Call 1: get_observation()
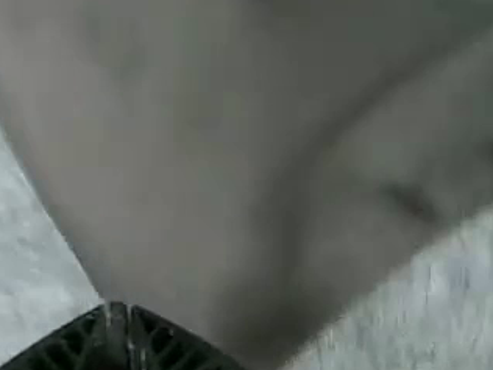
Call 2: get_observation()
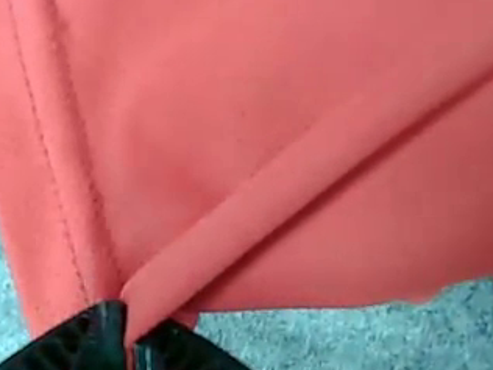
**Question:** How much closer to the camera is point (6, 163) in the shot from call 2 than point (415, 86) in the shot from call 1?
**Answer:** 95 mm.

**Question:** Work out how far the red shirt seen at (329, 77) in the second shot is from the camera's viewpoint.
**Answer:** 126 mm.

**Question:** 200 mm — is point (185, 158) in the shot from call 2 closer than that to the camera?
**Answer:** Yep.

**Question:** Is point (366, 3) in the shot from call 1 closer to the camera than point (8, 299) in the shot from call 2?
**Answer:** Nope.

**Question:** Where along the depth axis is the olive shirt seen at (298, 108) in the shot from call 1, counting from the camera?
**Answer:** 214 mm.

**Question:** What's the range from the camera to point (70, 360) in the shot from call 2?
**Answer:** 109 mm.

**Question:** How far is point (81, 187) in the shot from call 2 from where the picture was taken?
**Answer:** 127 mm.

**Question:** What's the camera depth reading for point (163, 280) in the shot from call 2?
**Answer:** 127 mm.

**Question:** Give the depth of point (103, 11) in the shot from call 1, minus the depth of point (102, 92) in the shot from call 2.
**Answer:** 73 mm.

